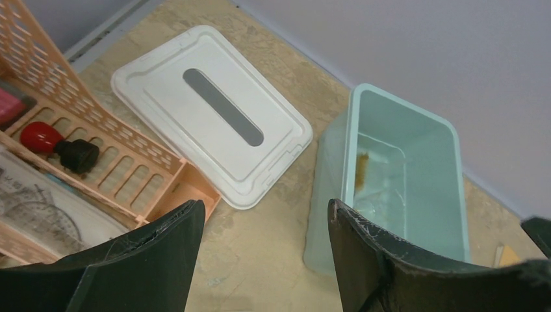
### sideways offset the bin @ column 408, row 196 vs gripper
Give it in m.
Should be 0.245 metres to the right.

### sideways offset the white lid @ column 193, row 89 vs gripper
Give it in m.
Should be 0.131 metres to the left.

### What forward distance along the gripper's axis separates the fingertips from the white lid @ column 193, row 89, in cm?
Around 30.5 centimetres to go.

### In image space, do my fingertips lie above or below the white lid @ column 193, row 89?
The fingertips appear below the white lid @ column 193, row 89 in the 2D image.

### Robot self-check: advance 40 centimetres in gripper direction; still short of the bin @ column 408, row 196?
No.

